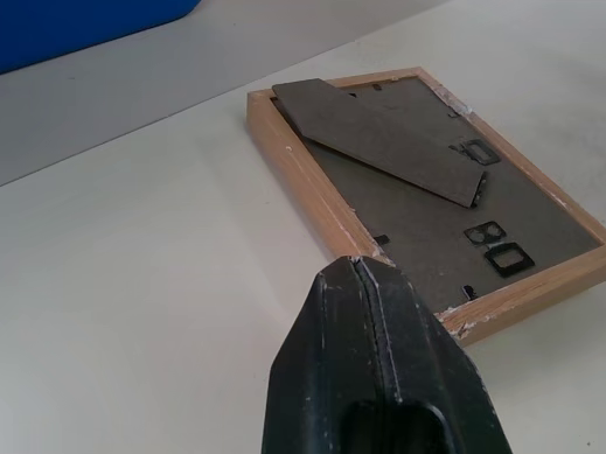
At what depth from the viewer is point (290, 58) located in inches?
11.98

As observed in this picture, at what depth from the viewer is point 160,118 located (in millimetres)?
250

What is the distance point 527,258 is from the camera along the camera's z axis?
0.180m

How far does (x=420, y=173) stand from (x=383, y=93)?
0.243 feet

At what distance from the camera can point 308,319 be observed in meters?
0.071

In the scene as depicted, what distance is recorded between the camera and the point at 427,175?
20.7 cm

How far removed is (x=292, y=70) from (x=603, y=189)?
0.194 m

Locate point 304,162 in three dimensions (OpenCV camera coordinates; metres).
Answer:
(0.001, -0.028, 0.207)

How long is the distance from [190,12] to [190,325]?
0.259m

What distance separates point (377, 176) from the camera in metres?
0.206

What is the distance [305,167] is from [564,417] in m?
0.139

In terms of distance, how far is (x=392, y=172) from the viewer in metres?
0.206

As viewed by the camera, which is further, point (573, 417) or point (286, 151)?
point (286, 151)

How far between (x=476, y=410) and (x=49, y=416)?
13.4cm

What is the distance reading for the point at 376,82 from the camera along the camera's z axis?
26.9cm

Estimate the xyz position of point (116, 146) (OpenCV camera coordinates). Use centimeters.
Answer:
(-9.2, -4.0, 23.2)

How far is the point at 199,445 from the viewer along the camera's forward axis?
0.451 feet

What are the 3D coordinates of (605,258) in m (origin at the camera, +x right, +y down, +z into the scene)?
(0.127, 0.013, 0.186)

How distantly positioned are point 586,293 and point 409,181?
3.57 inches

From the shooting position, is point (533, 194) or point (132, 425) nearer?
point (132, 425)
